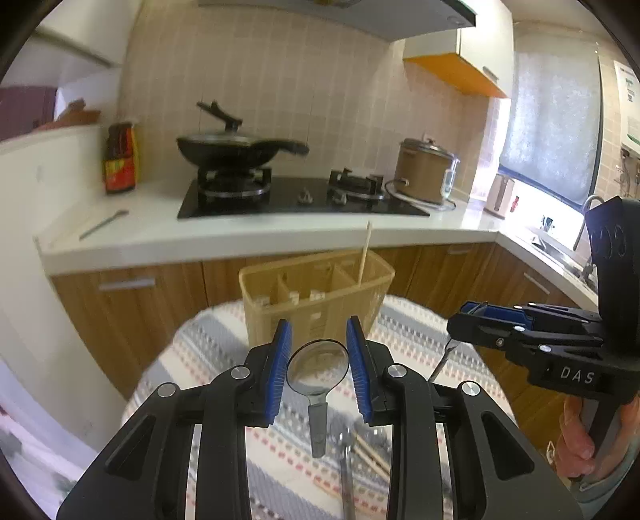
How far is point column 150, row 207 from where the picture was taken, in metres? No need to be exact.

0.50 metres

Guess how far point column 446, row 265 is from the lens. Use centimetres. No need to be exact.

79 centimetres

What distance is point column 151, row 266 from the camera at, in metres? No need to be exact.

0.40 metres

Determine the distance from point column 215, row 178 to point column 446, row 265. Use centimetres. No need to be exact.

80 centimetres

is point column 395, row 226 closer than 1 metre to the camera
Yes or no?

Yes

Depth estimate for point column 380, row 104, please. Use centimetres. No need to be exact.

96 centimetres

